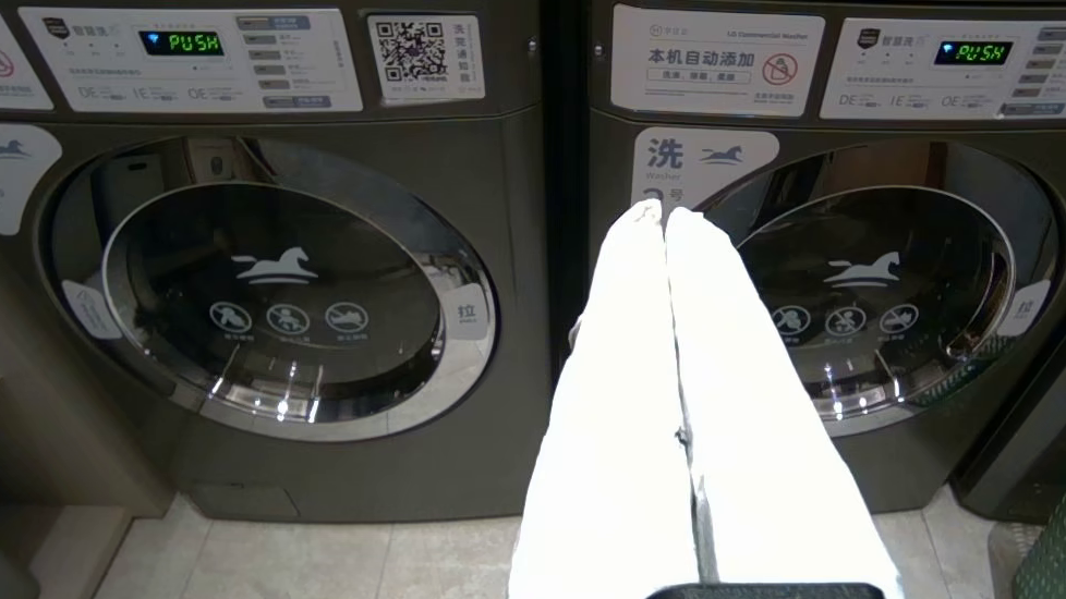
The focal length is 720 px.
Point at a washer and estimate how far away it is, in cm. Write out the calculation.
Position in the image: (265, 211)
Endpoints: (6, 257), (544, 251)
Span in pixels = √((544 − 6)² + (257 − 251)²) = 538 px
True span ≈ 62.5 cm
Distance = focal length × true span / span in pixels = 720 × 62.5 / 538 = 83.6 cm
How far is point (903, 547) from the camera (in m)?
1.297
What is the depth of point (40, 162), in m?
0.733
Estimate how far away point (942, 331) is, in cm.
97.7
